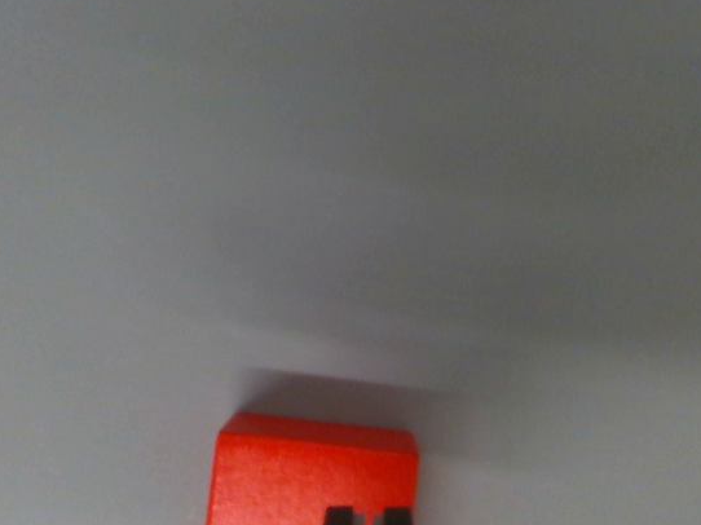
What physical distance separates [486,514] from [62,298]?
112 millimetres

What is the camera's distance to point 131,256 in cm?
18.7

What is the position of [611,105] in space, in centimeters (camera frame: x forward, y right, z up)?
(18.4, 6.1, 3.7)

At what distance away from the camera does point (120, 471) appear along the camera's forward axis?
188 millimetres

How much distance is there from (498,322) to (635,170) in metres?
0.048

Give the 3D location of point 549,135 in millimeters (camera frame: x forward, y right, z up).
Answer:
(185, 47, 30)

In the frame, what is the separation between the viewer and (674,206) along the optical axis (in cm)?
18.5

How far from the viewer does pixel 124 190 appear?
0.187m

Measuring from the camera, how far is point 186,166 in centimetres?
18.6

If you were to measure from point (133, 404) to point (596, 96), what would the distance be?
130 mm

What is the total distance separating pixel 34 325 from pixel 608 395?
0.136 meters

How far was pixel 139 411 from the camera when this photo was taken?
18.8cm

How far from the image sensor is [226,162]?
0.186 metres

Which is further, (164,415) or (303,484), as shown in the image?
(164,415)

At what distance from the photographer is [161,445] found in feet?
0.617

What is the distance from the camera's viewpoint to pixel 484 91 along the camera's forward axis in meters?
0.185

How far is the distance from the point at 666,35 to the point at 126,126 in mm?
127

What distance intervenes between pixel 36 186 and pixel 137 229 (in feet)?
0.082

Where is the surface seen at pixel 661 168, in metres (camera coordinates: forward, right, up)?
(0.185, 0.073, 0.022)
